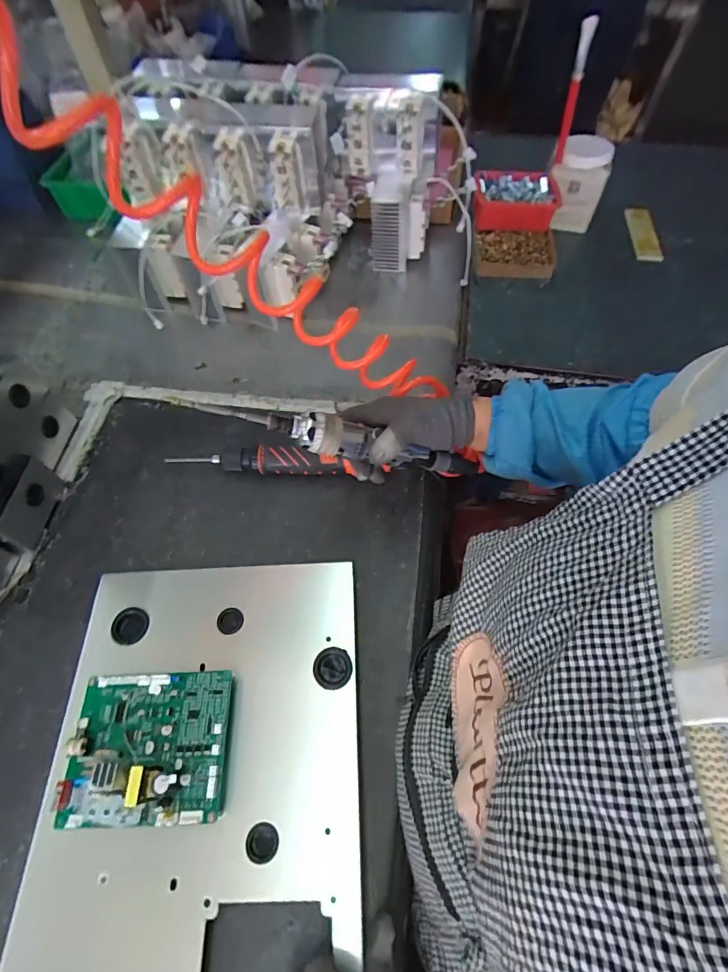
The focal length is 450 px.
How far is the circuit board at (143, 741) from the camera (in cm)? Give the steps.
Opposite edges: (66, 750), (229, 750)
Physical size ≈ 15.9 cm
Size in pixels = 229 - 66 = 163 px
Depth = focal length * physical size / size in pixels = 450 * 15.9 / 163 = 43.9 cm
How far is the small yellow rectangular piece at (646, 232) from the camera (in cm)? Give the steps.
Opposite edges: (636, 207), (651, 262)
Physical size ≈ 12.4 cm
Size in pixels = sqrt((651 - 636)^2 + (262 - 207)^2) = 57 px
Depth = focal length * physical size / size in pixels = 450 * 12.4 / 57 = 97.9 cm
